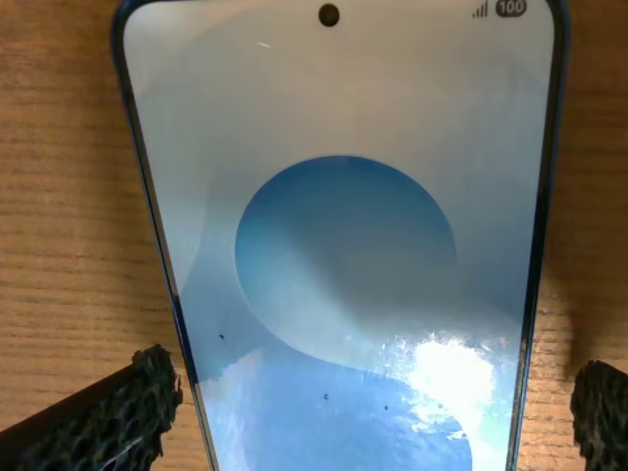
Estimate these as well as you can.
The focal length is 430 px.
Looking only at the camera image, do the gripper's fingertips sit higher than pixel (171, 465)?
yes
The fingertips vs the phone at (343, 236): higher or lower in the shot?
lower
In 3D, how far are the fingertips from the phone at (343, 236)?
3.7 cm
